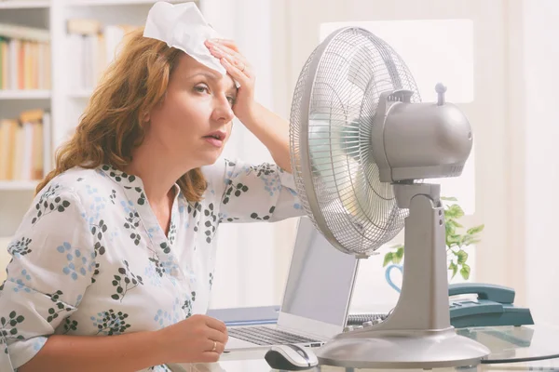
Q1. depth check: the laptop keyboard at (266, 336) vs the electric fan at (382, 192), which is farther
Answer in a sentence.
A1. Between the laptop keyboard at (266, 336) and the electric fan at (382, 192), the object deeper in the scene is the laptop keyboard.

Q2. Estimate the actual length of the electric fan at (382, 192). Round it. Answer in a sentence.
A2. Judging from the image, the electric fan at (382, 192) is about 0.5 metres long.

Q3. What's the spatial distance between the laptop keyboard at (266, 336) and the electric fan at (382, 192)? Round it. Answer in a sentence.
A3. The distance separating the laptop keyboard at (266, 336) and the electric fan at (382, 192) is roughly 0.4 metres.

